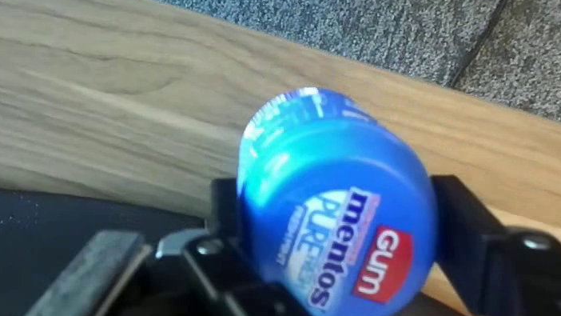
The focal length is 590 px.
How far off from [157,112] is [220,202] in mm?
150

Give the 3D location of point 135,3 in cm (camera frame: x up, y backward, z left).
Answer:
(7.4, -27.6, 7.0)

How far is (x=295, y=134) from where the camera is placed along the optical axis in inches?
6.05

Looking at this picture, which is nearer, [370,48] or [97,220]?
[97,220]

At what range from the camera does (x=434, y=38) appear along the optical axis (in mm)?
1030

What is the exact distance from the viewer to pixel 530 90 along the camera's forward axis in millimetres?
1054

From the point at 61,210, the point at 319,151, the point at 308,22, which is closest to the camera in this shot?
the point at 319,151

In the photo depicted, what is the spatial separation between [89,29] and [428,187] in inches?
7.56

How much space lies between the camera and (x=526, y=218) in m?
0.308

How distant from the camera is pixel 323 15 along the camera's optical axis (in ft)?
3.316

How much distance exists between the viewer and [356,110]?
0.555 feet

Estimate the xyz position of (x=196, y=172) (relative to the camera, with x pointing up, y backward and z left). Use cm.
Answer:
(-0.7, -28.8, 4.2)

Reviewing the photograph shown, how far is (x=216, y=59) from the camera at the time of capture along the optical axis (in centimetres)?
28.2

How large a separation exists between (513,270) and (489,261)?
18 millimetres

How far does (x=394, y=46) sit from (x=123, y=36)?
80.8 cm

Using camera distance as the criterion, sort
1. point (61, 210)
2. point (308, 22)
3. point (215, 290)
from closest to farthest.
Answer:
point (215, 290), point (61, 210), point (308, 22)

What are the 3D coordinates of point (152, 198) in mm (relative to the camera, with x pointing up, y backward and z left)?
(-20, -288, 64)

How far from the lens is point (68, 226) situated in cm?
27.1

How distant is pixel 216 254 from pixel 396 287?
0.059m

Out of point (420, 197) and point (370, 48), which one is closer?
point (420, 197)

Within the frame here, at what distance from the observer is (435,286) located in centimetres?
30.1

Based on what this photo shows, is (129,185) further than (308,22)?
No

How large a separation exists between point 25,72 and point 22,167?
0.154 ft
